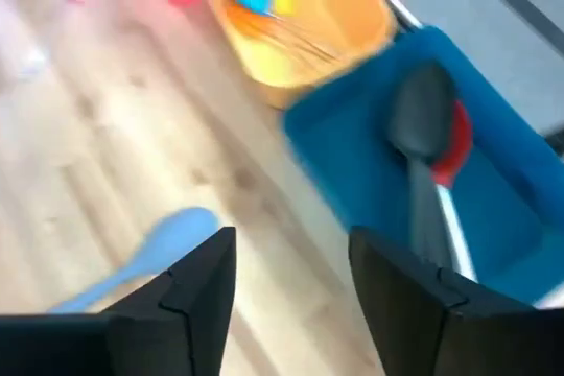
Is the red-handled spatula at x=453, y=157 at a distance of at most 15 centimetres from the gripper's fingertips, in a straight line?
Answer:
no
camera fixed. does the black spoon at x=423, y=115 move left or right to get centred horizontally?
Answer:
left
